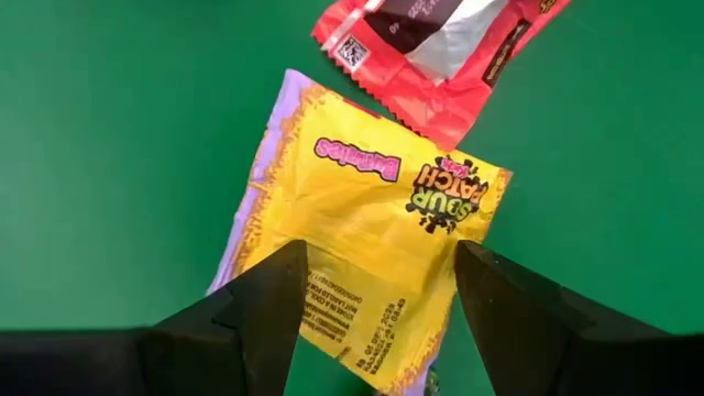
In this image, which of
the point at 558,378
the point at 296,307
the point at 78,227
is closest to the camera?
the point at 558,378

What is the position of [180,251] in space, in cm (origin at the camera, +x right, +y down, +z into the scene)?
(-5.4, 1.8, 11.4)

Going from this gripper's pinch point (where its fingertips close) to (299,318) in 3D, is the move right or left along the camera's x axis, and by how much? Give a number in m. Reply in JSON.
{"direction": "left", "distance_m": 0.024}

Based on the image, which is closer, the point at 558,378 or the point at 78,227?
the point at 558,378

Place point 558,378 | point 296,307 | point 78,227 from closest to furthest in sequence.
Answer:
point 558,378 → point 296,307 → point 78,227

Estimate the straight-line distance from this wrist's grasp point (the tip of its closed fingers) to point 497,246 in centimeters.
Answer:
3.9

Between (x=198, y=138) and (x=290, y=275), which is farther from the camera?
(x=198, y=138)

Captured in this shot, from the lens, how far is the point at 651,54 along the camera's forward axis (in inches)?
4.29

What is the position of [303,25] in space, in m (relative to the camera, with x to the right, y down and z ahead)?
(-0.014, -0.049, 0.103)

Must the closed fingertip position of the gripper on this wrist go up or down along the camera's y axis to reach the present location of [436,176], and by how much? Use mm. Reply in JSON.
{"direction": "up", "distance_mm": 24}

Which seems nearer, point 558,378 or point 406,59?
point 558,378

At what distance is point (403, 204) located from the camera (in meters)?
0.10

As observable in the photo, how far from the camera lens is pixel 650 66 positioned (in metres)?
0.11

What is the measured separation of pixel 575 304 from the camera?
6.7 cm

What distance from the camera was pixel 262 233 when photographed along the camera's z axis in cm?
10.8

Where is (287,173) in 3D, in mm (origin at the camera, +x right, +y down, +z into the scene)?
(-19, -7, 106)

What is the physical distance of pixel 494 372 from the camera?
0.281 ft

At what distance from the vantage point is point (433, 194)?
0.11 metres

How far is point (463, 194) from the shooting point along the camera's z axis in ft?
0.35

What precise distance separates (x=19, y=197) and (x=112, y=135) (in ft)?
0.12

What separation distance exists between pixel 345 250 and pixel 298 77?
52 mm

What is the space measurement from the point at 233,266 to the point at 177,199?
0.03 metres

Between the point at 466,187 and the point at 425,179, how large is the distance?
0.01 meters

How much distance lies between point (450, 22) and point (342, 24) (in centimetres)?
2.9

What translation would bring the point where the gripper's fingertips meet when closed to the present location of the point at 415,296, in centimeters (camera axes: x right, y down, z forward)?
(0.9, 1.2, 0.1)

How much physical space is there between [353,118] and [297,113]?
16mm

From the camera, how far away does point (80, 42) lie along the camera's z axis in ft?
0.33
